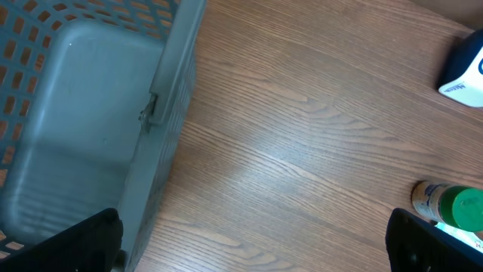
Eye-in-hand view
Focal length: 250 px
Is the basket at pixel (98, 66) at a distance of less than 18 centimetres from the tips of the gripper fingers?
No
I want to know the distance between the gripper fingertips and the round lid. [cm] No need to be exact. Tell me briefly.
43 centimetres, roughly.
